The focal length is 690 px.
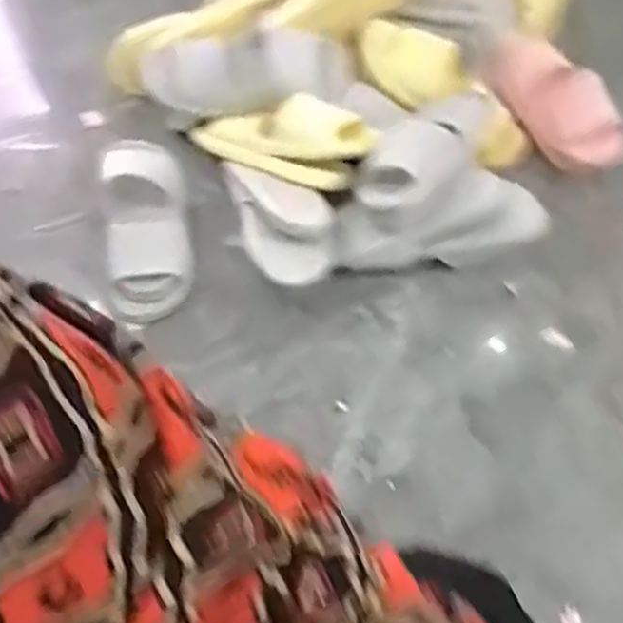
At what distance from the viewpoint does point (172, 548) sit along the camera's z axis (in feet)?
0.675

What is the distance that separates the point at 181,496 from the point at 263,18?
99.5cm

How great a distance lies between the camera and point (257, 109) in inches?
41.06

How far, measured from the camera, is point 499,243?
0.884 meters

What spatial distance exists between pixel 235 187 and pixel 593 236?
53.9 cm

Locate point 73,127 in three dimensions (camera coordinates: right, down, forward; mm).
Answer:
(-382, -295, 1157)

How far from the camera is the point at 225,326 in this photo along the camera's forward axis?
892 mm

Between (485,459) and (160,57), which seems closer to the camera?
(485,459)

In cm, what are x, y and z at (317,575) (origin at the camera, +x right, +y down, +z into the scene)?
(0.2, 9.3, 23.7)

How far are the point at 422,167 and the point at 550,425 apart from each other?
383 mm

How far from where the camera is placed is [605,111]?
101.2cm

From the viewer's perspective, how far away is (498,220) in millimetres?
871

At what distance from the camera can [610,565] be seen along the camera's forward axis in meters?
0.726

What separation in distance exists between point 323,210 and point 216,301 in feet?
0.626

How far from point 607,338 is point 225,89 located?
0.648 m

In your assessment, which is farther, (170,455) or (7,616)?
(170,455)

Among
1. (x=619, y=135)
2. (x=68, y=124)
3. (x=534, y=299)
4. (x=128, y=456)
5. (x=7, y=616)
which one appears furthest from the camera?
(x=68, y=124)

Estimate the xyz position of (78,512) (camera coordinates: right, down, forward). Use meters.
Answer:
(-0.059, 0.051, 0.177)

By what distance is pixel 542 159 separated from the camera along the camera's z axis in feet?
3.573

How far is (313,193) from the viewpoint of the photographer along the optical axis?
0.952 m

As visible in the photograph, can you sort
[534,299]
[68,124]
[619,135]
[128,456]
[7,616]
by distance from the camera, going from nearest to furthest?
[7,616] → [128,456] → [534,299] → [619,135] → [68,124]

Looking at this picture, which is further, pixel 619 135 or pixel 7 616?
pixel 619 135

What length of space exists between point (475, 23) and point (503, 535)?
2.429 ft
